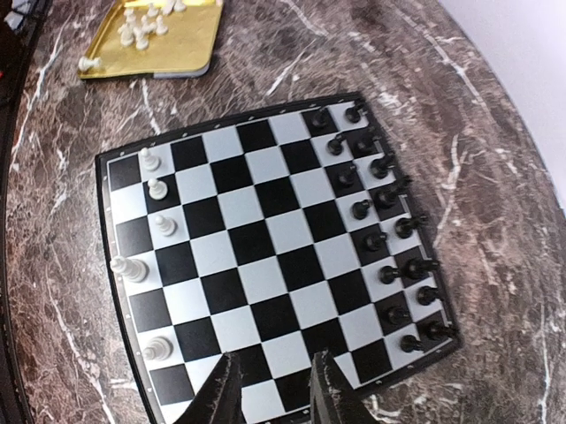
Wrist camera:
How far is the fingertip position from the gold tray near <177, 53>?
Measured from the fingertips, the gold tray near <177, 53> is 13.9 in away.

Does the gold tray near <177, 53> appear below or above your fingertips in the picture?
In the picture, the gold tray near <177, 53> is above the fingertips.

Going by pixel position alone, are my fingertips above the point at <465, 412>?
Yes.

